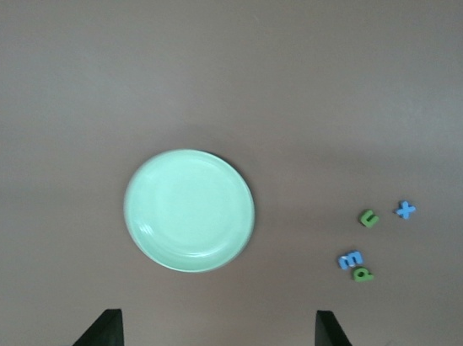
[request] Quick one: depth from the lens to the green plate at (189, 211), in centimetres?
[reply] 53.5 cm.
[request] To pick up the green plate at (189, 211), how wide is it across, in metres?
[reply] 0.204 m.
